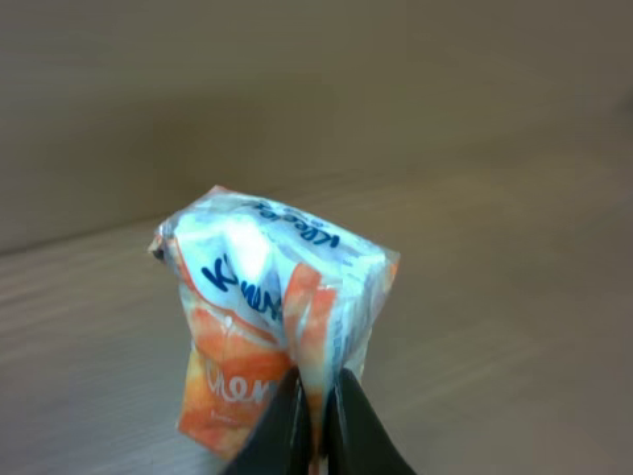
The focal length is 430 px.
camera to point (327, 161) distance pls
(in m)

approx. 0.301 m

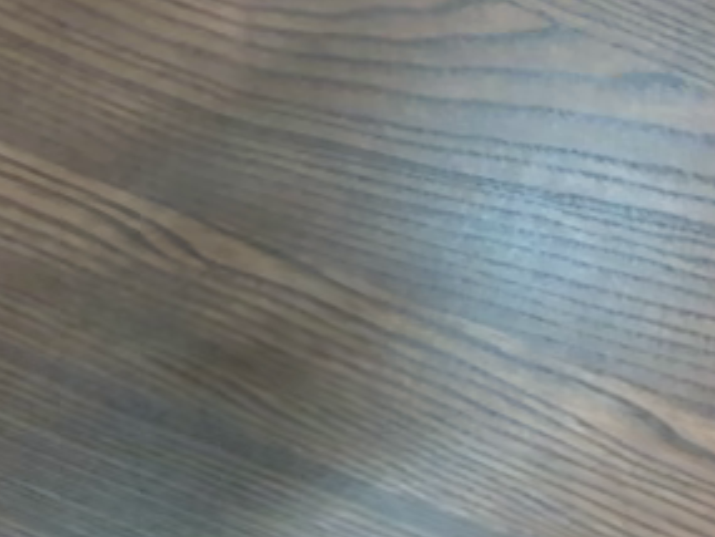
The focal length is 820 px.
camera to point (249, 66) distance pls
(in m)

approx. 0.311 m

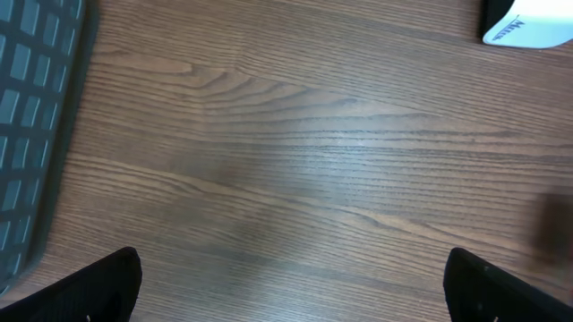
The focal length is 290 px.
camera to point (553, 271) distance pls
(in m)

approx. 0.322 m

